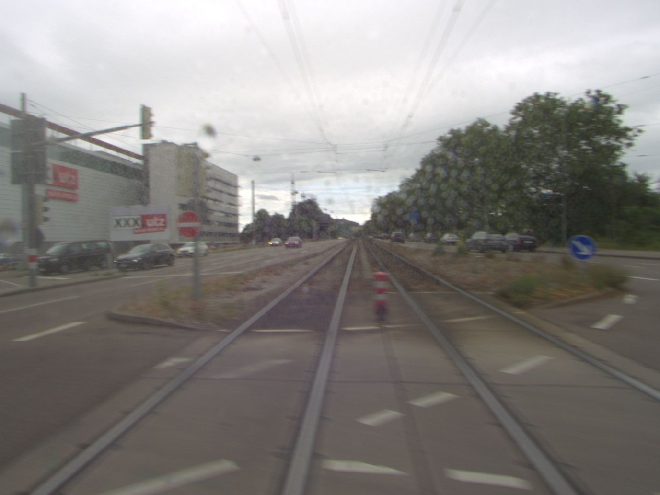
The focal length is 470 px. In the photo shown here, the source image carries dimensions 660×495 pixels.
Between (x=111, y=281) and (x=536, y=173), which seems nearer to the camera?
(x=111, y=281)

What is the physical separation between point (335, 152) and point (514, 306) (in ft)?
72.3

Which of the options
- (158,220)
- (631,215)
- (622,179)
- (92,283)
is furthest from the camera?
(158,220)

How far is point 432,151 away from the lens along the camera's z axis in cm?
7343

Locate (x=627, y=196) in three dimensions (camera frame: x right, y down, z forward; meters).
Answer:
(23.64, -3.96, 39.81)

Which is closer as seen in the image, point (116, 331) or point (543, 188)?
point (116, 331)

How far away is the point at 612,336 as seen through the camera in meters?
7.01

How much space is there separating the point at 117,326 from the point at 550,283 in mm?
9105

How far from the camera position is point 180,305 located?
366 inches

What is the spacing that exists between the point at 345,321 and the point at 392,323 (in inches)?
32.1

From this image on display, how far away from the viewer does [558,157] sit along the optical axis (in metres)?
44.5

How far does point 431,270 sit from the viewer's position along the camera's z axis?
68.0 ft

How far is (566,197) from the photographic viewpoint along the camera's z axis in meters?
43.7

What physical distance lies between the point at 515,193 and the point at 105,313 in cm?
5347

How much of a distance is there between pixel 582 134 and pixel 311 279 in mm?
38891

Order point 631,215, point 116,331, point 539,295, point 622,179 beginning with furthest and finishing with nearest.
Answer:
1. point 622,179
2. point 631,215
3. point 539,295
4. point 116,331

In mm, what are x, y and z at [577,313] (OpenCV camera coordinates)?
(4457, 1145, 8982)

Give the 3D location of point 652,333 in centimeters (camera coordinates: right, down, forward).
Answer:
(464, 120, 726)

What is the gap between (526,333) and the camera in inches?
284

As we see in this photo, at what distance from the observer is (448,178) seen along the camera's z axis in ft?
253

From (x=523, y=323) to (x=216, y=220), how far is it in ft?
20.9

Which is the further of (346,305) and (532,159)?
(532,159)

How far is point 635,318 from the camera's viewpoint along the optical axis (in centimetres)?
833
